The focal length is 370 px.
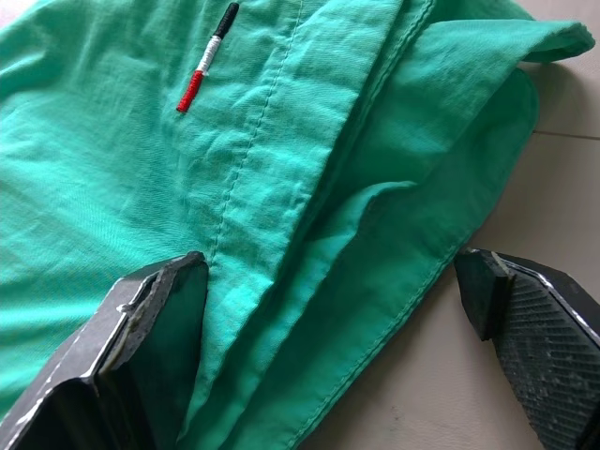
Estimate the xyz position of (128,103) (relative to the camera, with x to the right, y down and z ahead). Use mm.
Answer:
(-63, -44, 133)

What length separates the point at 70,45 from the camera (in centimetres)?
15.1

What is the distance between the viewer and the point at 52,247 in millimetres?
116

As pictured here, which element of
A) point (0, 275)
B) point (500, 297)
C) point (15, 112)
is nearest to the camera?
point (500, 297)

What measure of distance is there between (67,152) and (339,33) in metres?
0.108

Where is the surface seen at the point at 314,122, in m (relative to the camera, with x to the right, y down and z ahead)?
(0.004, -0.025, 0.091)

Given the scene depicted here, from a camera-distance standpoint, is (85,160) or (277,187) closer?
(277,187)

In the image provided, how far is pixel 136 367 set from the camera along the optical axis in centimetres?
6.0

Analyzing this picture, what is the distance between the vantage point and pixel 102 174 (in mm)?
127

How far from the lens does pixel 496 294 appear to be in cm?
7.9

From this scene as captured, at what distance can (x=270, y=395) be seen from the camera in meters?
0.089

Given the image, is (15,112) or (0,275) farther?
(15,112)

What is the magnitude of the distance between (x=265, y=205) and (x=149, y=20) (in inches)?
3.90

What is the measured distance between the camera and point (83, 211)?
0.395 feet

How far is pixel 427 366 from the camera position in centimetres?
9.3

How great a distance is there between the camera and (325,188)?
0.090m

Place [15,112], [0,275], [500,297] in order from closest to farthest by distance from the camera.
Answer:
[500,297] → [0,275] → [15,112]

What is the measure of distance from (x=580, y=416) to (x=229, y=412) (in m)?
0.069

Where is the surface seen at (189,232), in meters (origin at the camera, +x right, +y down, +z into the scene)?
(-0.032, 0.002, 0.107)

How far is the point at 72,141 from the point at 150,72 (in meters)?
0.039

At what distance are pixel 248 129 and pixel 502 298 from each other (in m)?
0.075

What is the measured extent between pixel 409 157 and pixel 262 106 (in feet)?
0.137
